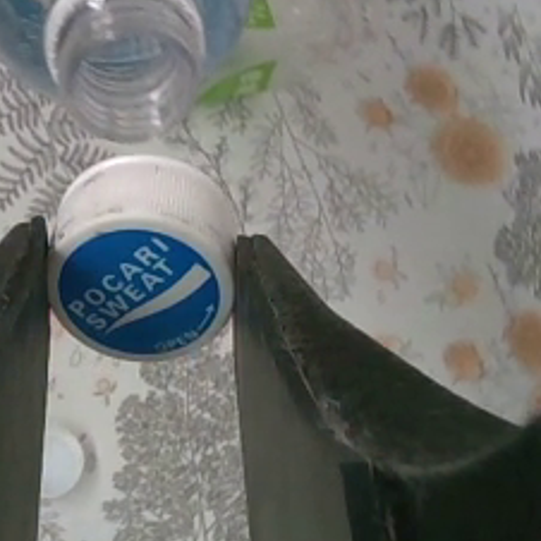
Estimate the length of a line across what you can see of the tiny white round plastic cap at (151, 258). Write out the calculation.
Actual span ≈ 2.7 cm
Opposite edges: (53, 248), (231, 267)
Apparent span = √((231 − 53)² + (267 − 248)²) = 179 px
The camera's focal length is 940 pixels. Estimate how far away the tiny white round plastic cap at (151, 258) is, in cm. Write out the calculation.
Distance = focal length × actual span ÷ apparent span = 940 × 2.7 ÷ 179 = 14.2 cm
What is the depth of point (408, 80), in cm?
53.4
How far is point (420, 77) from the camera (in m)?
0.54
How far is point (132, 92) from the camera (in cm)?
19.2
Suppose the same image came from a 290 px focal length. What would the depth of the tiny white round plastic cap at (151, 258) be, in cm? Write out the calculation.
Distance = focal length × actual span ÷ apparent span = 290 × 2.7 ÷ 179 = 4.4 cm
